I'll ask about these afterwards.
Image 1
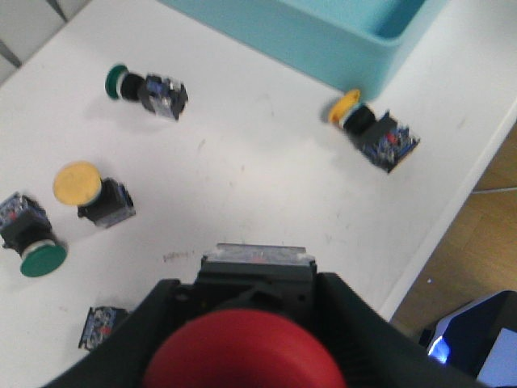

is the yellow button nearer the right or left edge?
left
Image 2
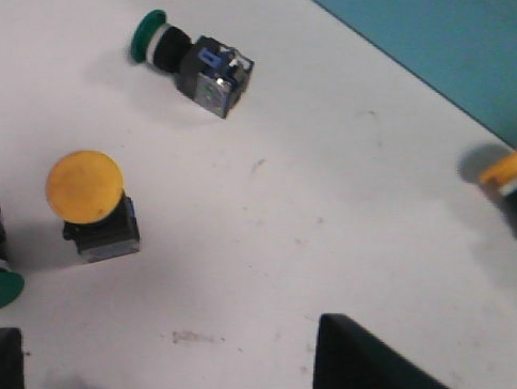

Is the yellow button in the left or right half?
left
